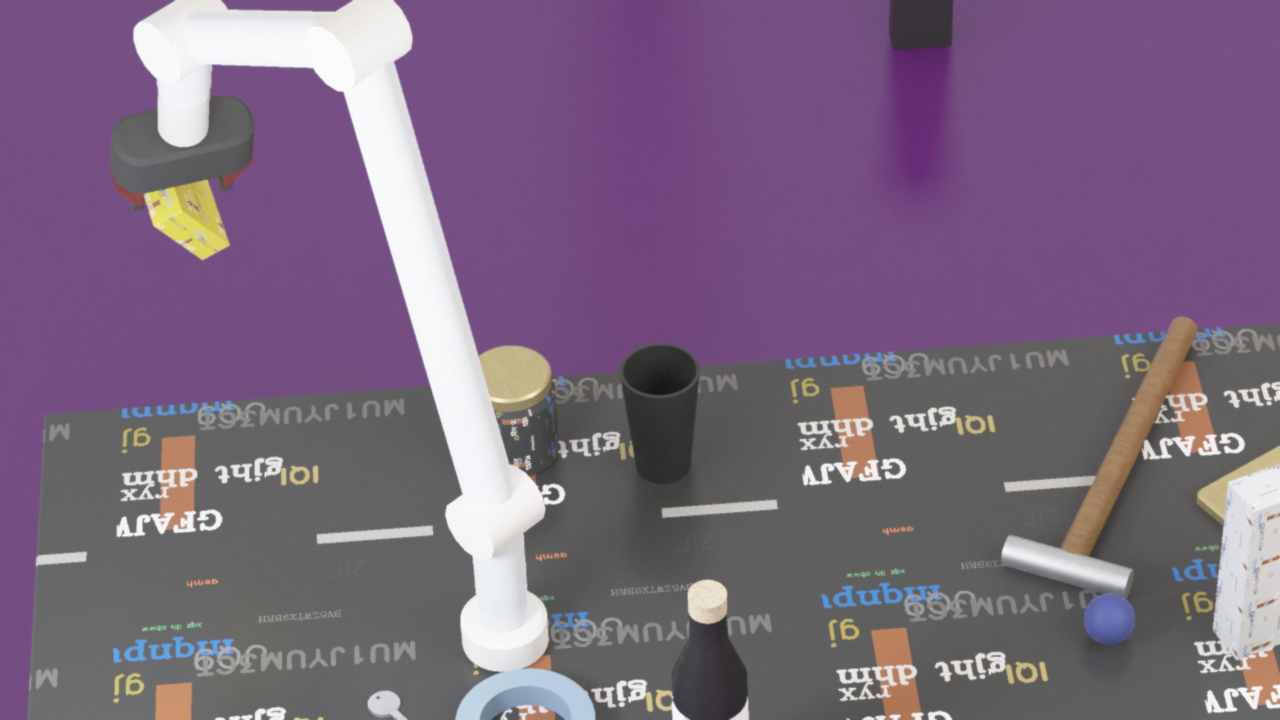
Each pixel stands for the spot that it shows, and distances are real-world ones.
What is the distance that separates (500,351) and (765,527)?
28.0 centimetres

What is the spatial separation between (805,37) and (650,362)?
178.2 cm

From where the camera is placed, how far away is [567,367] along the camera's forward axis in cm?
458.3

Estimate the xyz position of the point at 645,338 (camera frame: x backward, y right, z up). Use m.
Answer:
(-4.617, 0.007, 0.026)

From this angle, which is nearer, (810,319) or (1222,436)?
(1222,436)

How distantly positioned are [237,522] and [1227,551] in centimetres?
86.2

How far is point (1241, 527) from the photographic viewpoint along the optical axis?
308.9 cm

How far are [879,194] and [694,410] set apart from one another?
1.53 meters

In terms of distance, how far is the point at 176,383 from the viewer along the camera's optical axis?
15.034 ft

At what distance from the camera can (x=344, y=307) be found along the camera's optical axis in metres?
4.67

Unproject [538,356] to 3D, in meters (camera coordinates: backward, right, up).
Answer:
(-3.338, -0.089, 0.003)

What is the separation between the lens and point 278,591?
327.1cm

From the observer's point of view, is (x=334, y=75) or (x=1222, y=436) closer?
(x=334, y=75)

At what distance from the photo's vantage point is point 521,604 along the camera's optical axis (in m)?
3.17

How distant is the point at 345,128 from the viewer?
16.182 ft

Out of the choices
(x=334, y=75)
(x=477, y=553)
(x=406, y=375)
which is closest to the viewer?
(x=334, y=75)

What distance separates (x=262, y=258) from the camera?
4747 mm
